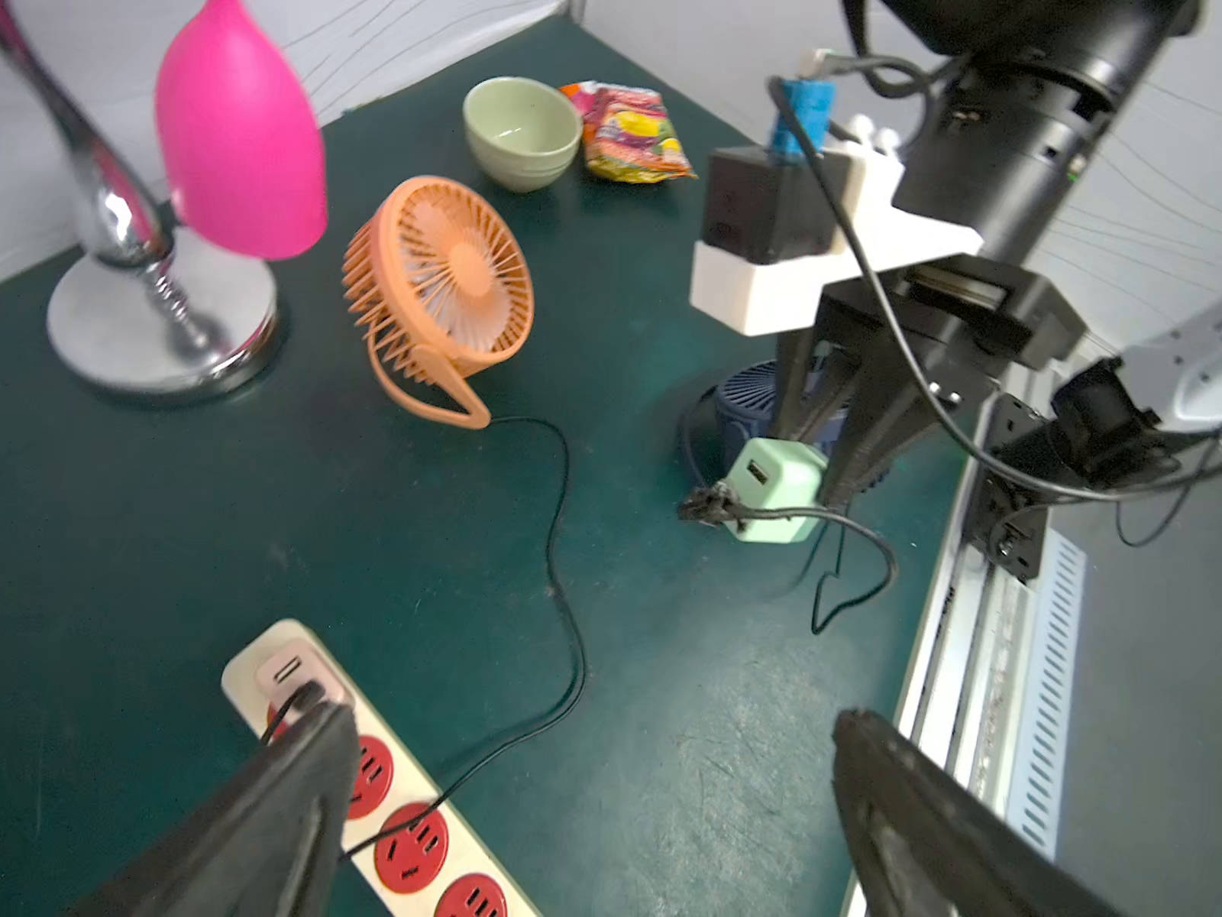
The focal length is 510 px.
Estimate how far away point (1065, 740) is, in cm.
40.5
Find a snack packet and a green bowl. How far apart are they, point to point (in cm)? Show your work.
Snack packet: pixel (632, 147), depth ≈ 54.2 cm
Green bowl: pixel (525, 125), depth ≈ 53.3 cm
Offset in the image plane ≈ 11.3 cm
Depth offset = 54.2 - 53.3 = 0.9 cm
Total distance = √(offset in the image plane² + depth offset²) = √(11.3² + 0.9²) = 11.3 cm
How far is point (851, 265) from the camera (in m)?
0.15
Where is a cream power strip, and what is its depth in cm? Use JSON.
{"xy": [433, 870], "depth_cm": 26.0}
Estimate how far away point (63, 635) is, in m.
0.29
